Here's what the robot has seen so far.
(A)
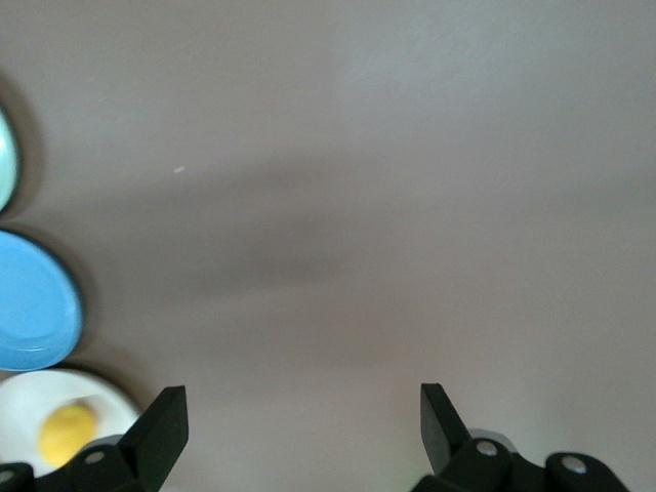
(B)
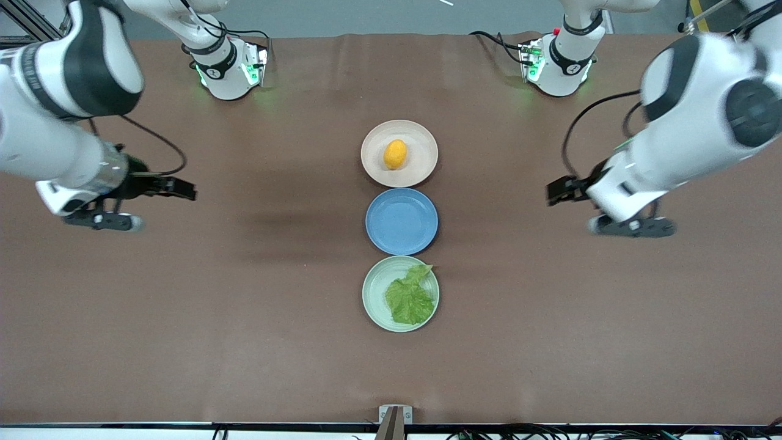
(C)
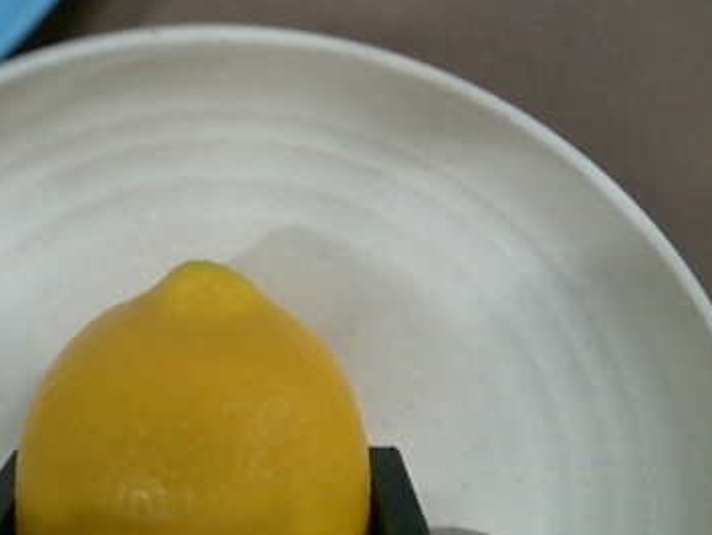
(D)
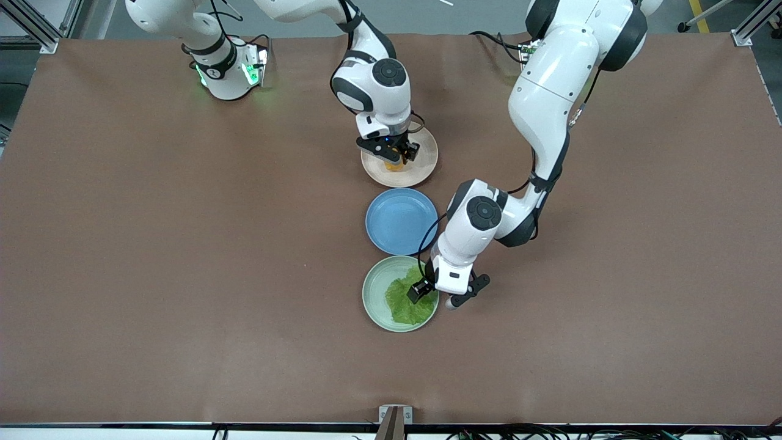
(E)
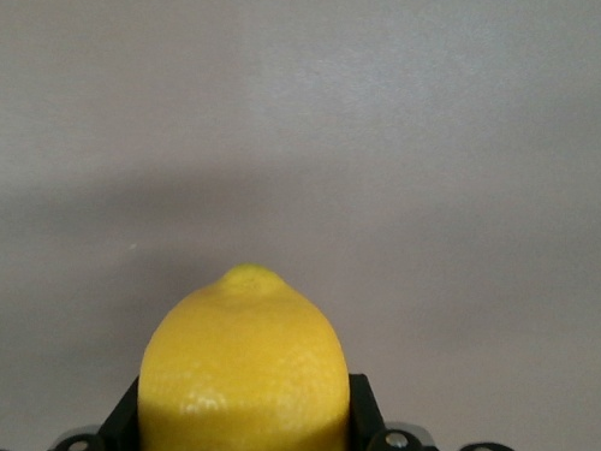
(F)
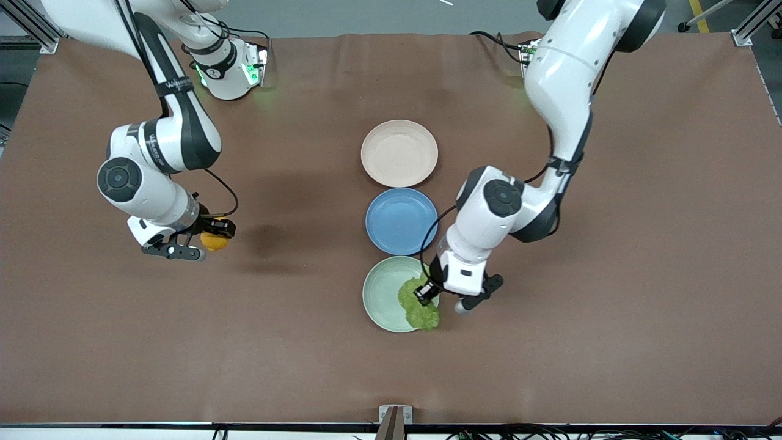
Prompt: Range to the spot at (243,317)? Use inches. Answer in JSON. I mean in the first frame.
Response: {"result_in": 20.3}

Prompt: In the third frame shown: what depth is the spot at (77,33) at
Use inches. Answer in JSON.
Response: {"result_in": 6.4}

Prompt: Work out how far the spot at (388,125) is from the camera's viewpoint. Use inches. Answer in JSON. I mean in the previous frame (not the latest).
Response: {"result_in": 10.6}

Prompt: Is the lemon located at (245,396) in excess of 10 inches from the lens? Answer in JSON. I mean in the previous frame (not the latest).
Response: {"result": false}

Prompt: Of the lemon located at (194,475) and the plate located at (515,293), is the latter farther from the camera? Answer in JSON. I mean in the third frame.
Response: {"result": true}

